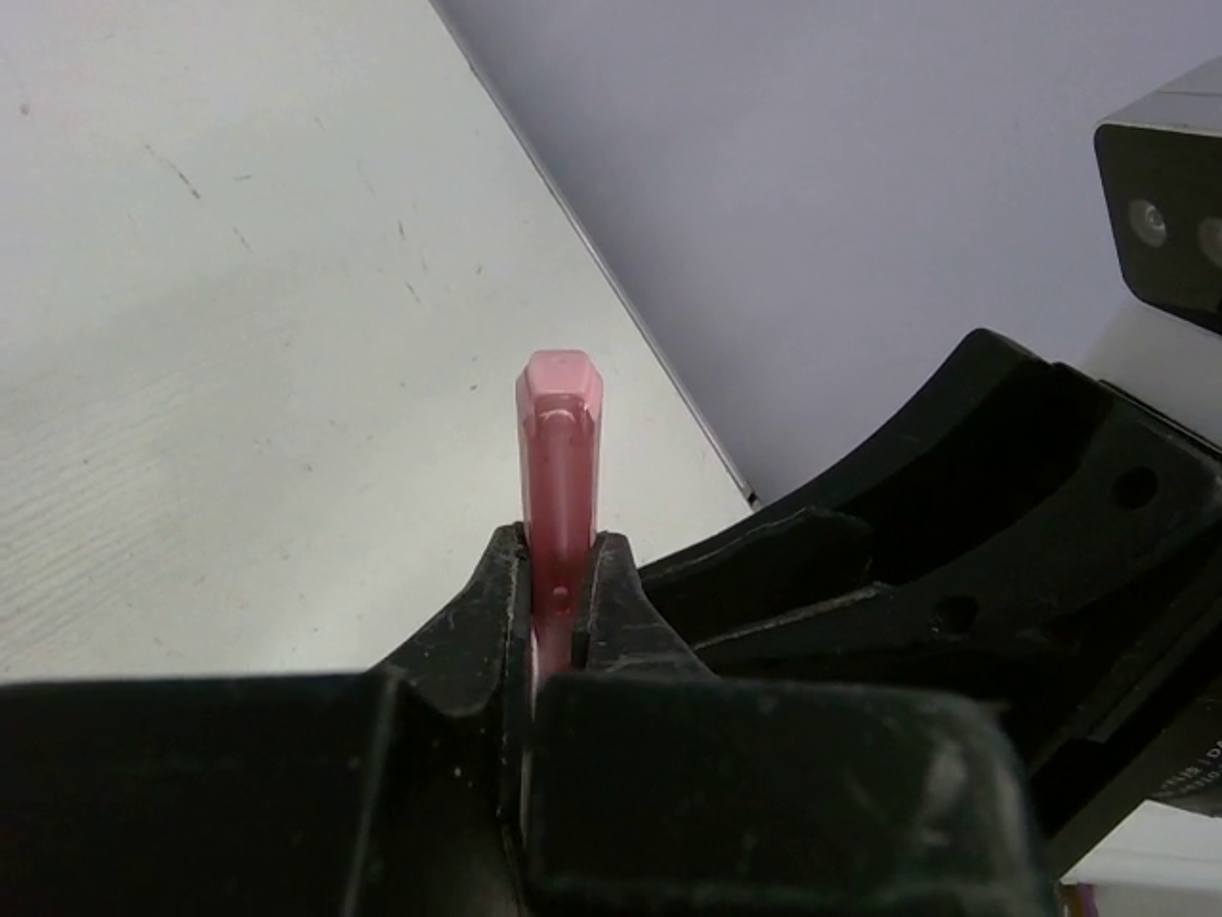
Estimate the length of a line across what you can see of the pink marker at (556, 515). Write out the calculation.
Real size ~ 1.2 cm
Opposite edges: (524, 515), (594, 515)
Size in pixels = 594 - 524 = 70 px
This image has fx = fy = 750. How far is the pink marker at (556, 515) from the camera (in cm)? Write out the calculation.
Distance from the camera = focal length * real size / size in pixels = 750 * 1.2 / 70 = 12.9 cm
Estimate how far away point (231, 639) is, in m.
0.33
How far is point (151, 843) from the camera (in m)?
0.03
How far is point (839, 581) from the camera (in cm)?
16.7
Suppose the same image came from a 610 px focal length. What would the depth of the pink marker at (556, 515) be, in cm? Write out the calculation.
Distance from the camera = focal length * real size / size in pixels = 610 * 1.2 / 70 = 10.5 cm
